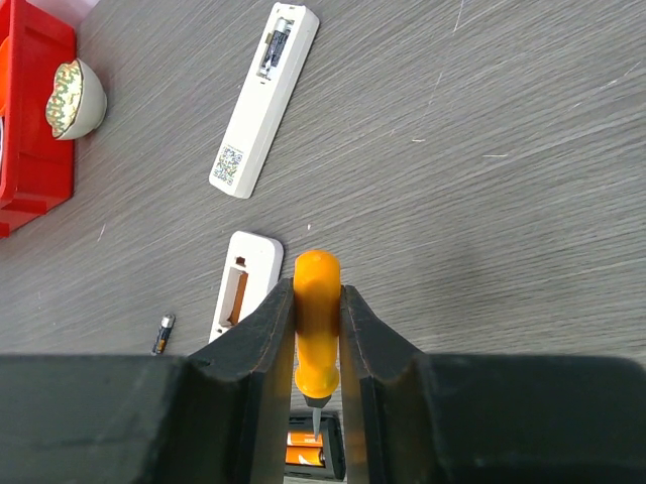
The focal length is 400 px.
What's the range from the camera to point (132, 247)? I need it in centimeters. about 41.8 cm
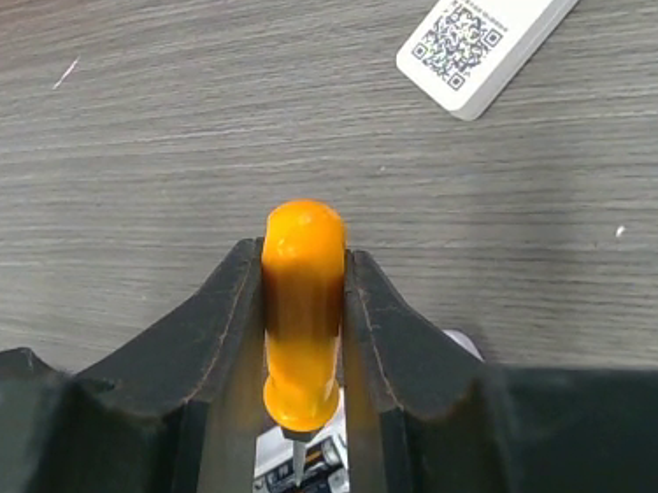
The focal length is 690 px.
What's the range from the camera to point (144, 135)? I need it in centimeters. about 34.8 cm
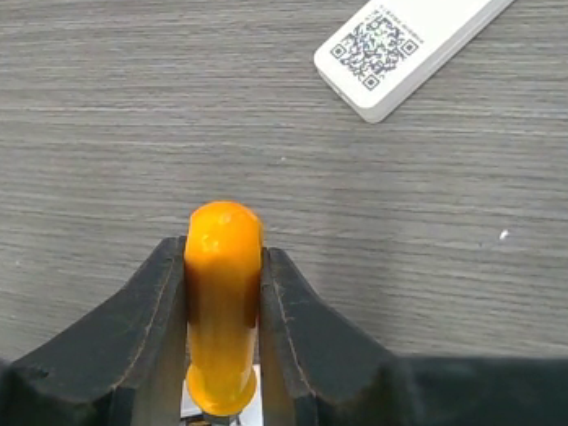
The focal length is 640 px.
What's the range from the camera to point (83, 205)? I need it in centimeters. about 29.8 cm
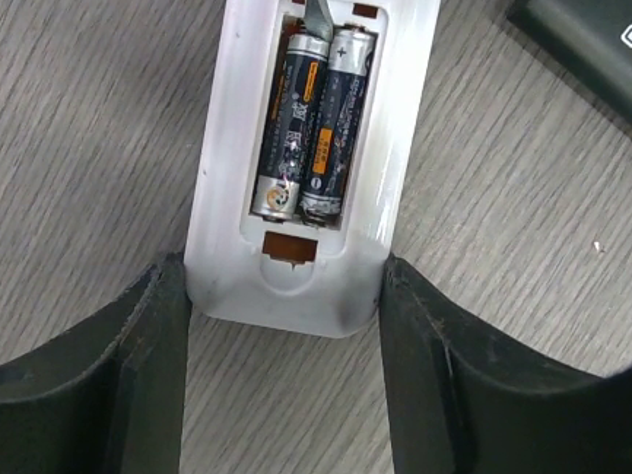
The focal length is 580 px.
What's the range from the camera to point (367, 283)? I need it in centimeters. about 13.8 cm
